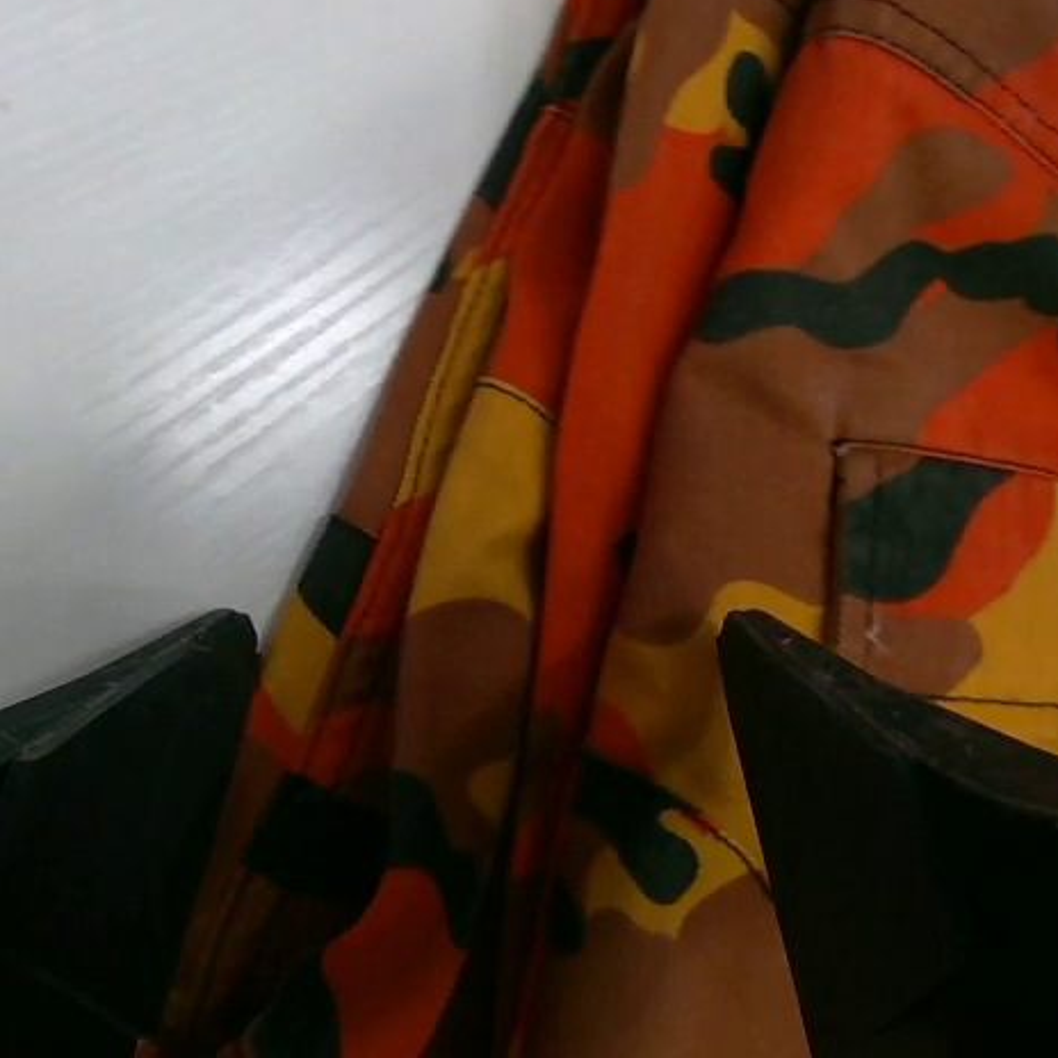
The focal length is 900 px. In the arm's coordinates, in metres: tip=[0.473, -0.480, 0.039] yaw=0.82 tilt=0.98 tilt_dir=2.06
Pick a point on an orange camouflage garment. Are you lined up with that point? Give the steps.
Orange camouflage garment: pixel (806, 420)
Going straight down, the gripper lands at: (479, 620)
Offset right in the image ≈ 0.048 m
Offset up in the image ≈ 0.034 m
Image right, in the arm's axes = (cos(yaw), sin(yaw)) = (cos(0.82), sin(0.82)) = (0.682, 0.731)
Image up, in the arm's axes = (-sin(yaw), cos(yaw)) = (-0.731, 0.682)
Move = offset right * image right + offset up * image up = 0.048 * (0.682, 0.731) + 0.034 * (-0.731, 0.682) = (0.008, 0.058) m
Goal = tip + move = (0.473, -0.480) + (0.008, 0.058) = (0.481, -0.422) m
Length of the move = sqrt(0.008^2 + 0.058^2) = 0.059 m
Lined up (within 0.02 m)? 0.059 >= 0.02, so no
